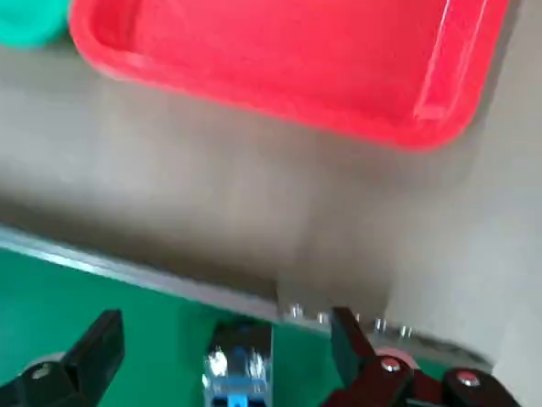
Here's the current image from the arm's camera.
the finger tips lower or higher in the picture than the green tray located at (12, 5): lower
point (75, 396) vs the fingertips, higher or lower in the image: lower
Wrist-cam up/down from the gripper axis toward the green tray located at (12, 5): up
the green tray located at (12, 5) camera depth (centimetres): 26.1
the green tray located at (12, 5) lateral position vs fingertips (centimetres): left: 16.8
